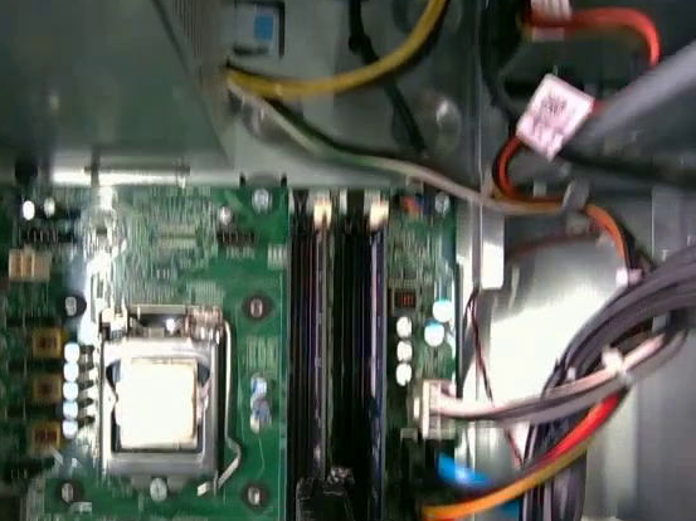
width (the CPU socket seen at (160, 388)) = 4.6 centimeters
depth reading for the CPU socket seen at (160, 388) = 19.5 centimeters
